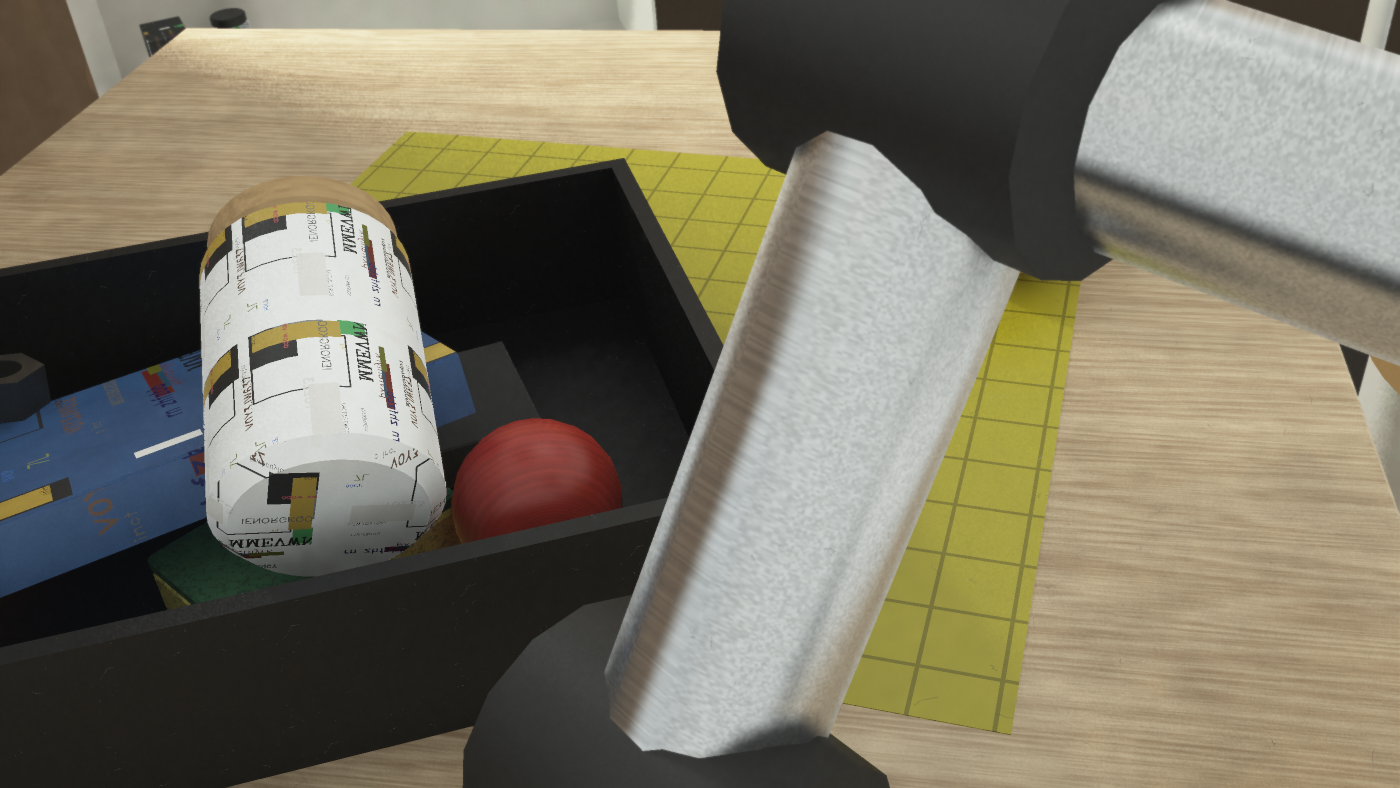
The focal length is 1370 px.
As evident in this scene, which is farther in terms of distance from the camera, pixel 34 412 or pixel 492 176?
pixel 492 176

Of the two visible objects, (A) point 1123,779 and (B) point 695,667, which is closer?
(B) point 695,667

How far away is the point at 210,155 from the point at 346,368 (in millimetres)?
485

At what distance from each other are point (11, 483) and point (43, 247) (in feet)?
1.153

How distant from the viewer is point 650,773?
0.285 meters

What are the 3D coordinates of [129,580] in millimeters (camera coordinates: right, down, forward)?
(-226, 74, 540)

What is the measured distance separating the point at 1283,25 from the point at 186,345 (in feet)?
1.726

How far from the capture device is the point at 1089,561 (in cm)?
52.0

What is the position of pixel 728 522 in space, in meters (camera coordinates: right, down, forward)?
(0.006, 0.026, 0.277)

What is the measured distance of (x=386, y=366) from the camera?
458mm

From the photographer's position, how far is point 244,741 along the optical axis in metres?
0.448

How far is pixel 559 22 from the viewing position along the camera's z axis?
2467 mm

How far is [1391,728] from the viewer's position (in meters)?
0.448

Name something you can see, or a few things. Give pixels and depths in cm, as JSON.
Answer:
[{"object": "jar", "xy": [314, 382], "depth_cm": 44.0}]

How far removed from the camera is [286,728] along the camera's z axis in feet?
1.477

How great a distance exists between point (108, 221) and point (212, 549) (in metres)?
0.380

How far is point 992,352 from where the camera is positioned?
635 millimetres

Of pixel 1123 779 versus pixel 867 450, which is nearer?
pixel 867 450
